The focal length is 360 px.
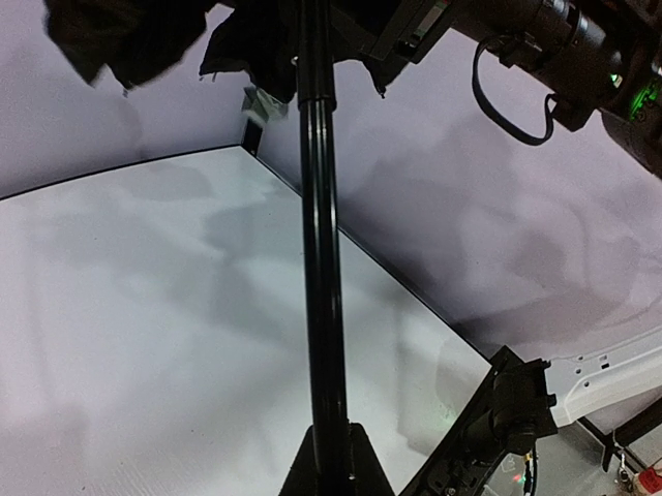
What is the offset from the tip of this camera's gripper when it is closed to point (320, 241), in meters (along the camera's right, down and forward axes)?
(-0.003, -0.056, -0.024)

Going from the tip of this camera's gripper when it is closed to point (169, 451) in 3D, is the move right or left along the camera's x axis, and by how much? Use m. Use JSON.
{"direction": "left", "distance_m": 0.157}

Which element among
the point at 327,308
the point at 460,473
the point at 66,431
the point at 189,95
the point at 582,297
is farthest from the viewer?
the point at 189,95

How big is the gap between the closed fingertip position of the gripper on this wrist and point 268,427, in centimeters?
29.9

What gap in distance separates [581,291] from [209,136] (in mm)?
789

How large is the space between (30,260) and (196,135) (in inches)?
17.58

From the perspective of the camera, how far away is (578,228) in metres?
0.421

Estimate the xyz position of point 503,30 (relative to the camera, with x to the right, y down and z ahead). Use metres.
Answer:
(0.087, -0.106, 0.133)

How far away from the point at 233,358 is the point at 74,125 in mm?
495

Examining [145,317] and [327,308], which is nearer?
[327,308]

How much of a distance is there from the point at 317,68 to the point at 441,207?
529 mm

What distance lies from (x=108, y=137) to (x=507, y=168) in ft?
2.281

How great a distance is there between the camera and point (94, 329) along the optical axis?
1.192ft

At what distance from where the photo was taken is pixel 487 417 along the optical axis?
35.1 centimetres

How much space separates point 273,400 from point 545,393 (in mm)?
295

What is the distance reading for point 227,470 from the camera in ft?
0.984

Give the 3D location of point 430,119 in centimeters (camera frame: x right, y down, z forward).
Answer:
(17.1, -20.5, 51.7)

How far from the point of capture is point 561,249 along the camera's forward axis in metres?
0.449

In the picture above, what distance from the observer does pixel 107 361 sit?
1.120ft

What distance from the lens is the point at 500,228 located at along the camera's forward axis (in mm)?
506

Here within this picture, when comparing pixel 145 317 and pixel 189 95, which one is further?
pixel 189 95

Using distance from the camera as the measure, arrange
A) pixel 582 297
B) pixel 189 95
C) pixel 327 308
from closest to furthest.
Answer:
pixel 327 308 → pixel 582 297 → pixel 189 95

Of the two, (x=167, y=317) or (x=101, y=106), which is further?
(x=101, y=106)

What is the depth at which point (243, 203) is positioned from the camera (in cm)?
63.8

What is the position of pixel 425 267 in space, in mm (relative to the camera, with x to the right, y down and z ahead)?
(185, 32, 619)

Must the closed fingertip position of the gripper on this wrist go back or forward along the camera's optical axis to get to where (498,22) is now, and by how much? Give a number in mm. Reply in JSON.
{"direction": "forward", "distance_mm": 38}

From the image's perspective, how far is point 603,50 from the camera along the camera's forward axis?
0.406 ft
